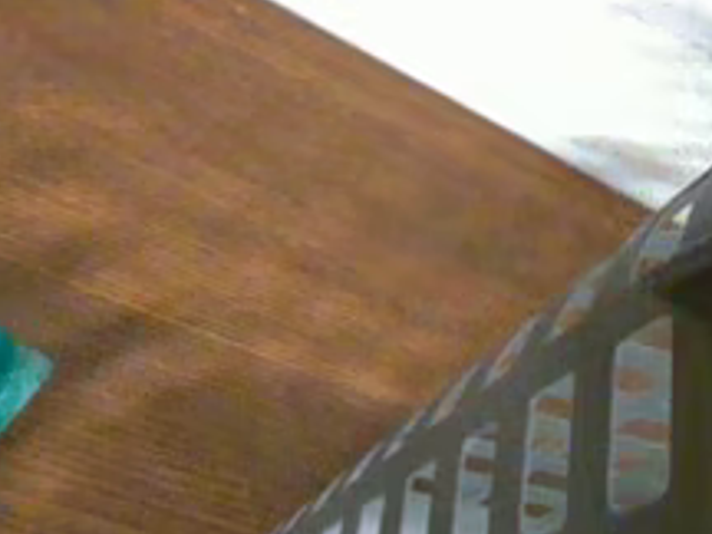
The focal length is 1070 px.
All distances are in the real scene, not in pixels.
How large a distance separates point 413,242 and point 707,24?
14.6 cm

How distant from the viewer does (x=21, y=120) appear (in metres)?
0.383

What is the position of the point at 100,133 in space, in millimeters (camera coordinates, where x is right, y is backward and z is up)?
(-84, -393, 44)

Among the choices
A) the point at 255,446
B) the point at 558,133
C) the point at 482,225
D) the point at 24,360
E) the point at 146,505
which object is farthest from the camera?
the point at 558,133

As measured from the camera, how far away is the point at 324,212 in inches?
16.65

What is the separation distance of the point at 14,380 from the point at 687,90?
29.5 cm

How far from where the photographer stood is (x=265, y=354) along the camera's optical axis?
38.7 centimetres

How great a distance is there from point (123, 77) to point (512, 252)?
166mm

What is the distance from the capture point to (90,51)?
0.405m

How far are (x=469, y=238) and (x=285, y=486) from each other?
5.45 inches

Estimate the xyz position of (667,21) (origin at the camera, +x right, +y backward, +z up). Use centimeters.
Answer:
(12.4, -42.1, 9.8)

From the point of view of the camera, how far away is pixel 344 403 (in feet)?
1.290

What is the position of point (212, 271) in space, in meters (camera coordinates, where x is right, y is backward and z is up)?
(-0.048, -0.391, -0.002)

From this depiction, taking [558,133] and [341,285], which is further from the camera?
[558,133]

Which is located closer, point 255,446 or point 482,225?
point 255,446

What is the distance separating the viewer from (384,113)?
1.497 ft

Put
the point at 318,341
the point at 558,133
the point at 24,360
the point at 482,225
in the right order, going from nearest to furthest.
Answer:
the point at 24,360
the point at 318,341
the point at 482,225
the point at 558,133

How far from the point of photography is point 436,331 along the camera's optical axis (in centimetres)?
42.4

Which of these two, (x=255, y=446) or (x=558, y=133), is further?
(x=558, y=133)

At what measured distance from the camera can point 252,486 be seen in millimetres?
365

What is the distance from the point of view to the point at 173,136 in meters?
0.406

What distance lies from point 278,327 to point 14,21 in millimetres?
134
